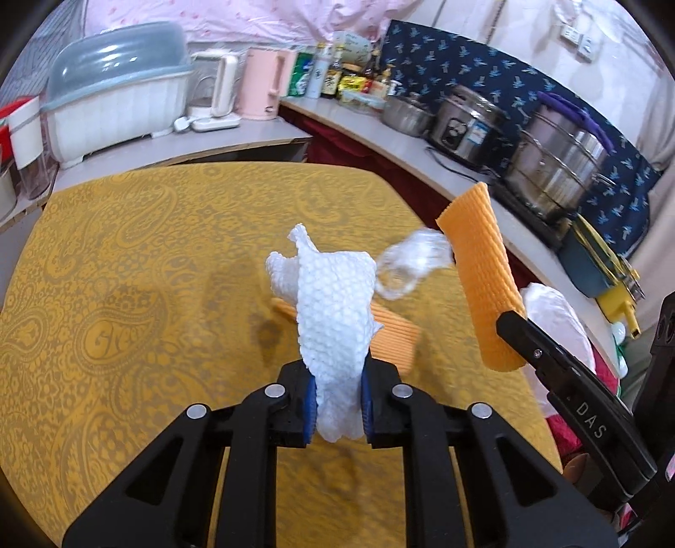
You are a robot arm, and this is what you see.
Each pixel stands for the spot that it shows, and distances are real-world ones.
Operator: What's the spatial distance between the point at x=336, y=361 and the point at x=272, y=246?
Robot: The distance is about 226 mm.
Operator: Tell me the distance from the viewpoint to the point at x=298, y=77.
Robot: Roughly 717 mm.
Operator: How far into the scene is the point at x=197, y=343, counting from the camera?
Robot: I'd say 194 mm.
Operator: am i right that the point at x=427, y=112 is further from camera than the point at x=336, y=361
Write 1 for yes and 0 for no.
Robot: 1
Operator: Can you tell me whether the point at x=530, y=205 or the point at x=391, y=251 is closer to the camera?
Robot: The point at x=391, y=251 is closest.
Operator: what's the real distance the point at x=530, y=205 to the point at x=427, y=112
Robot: Around 458 mm, point to point.
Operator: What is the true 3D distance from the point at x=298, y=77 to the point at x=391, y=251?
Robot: Somewhere around 807 mm.
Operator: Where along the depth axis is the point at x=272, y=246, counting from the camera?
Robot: 293 mm.
